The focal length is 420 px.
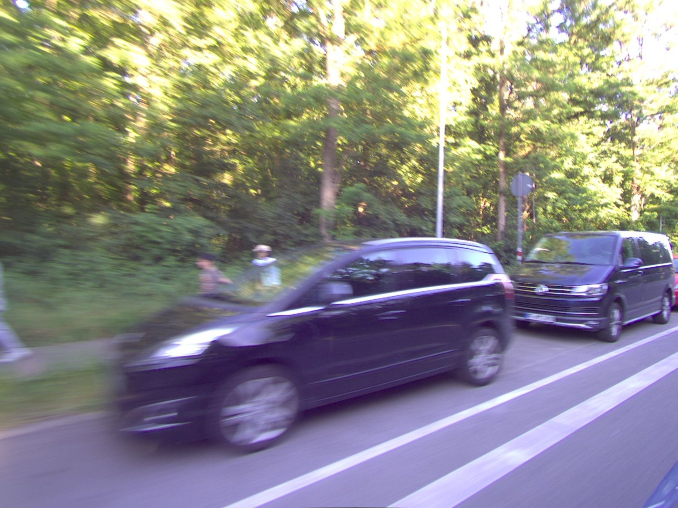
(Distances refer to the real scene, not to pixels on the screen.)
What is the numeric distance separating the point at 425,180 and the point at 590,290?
1195cm

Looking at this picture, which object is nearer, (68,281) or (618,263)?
(618,263)

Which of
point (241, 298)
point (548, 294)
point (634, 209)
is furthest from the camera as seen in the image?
point (634, 209)

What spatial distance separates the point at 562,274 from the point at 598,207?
21.6 m

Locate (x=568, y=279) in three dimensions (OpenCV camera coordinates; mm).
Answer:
(3923, 421, 7019)

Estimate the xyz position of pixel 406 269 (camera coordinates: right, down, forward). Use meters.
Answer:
(0.68, 0.15, 4.19)

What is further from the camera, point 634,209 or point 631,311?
point 634,209

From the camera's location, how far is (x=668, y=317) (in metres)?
8.83

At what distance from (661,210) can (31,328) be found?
1410 inches

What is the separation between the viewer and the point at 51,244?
10.1m

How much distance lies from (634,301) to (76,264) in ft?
37.5

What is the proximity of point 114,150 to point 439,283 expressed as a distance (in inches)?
378

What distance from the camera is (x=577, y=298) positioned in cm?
687

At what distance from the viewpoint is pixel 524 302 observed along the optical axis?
25.2 feet

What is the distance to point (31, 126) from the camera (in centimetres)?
807

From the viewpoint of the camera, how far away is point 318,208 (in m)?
11.9

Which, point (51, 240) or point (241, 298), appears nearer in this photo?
point (241, 298)

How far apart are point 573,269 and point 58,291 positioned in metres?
9.58

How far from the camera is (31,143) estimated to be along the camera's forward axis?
8506 millimetres

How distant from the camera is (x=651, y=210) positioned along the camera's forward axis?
90.8 feet

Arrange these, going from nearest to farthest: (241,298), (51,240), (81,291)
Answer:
(241,298) < (81,291) < (51,240)

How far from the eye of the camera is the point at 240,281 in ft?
14.1

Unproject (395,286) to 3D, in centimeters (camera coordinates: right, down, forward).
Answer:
(56, 31, 412)
